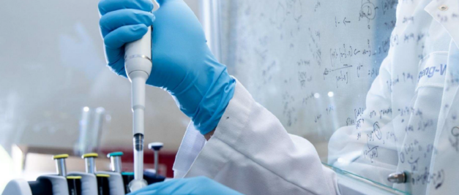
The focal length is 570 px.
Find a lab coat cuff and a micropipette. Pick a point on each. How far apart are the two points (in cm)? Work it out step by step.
Lab coat cuff: pixel (224, 135), depth ~ 80.4 cm
Micropipette: pixel (137, 81), depth ~ 70.2 cm
Difference across the image ~ 12.8 cm
Depth difference = 80.4 - 70.2 = 10.2 cm
Straight-line distance = sqrt(difference across the image**2 + depth difference**2) = sqrt(12.8**2 + 10.2**2) = 16.4 cm
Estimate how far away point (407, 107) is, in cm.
79.9
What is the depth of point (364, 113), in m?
0.885
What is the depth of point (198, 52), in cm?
82.8
